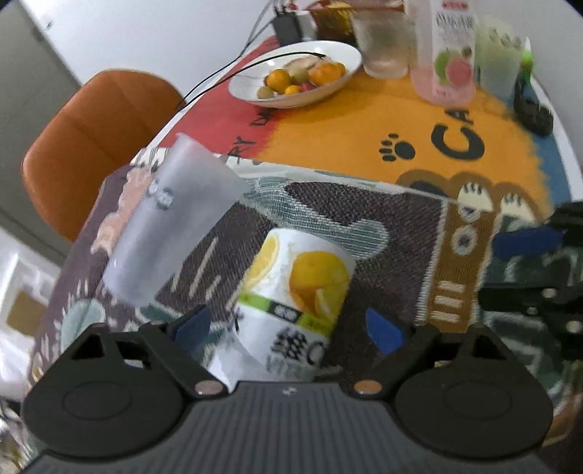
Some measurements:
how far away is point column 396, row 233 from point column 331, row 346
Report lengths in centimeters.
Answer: 9.6
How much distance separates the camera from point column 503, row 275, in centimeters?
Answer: 15.6
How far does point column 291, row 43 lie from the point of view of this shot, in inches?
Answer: 15.3
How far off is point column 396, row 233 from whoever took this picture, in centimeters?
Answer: 19.3
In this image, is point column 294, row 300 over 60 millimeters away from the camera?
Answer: yes
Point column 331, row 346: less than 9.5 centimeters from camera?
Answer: no
